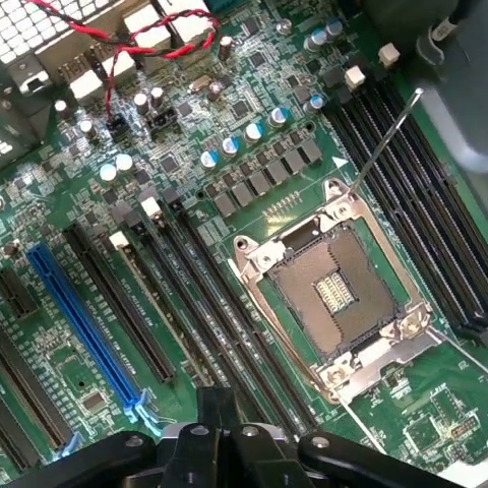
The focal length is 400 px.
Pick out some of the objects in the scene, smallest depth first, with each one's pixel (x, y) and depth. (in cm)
silver cylindrical capacitor: [140, 100]; 19.1 cm
silver cylindrical capacitor: [158, 93]; 19.1 cm
silver cylindrical capacitor: [226, 42]; 19.2 cm
silver cylindrical capacitor: [216, 88]; 19.3 cm
blue PCIe slot: [55, 282]; 19.4 cm
silver cylindrical capacitor: [316, 40]; 19.8 cm
black PCIe slot: [133, 323]; 20.3 cm
black PCIe slot: [254, 411]; 20.7 cm

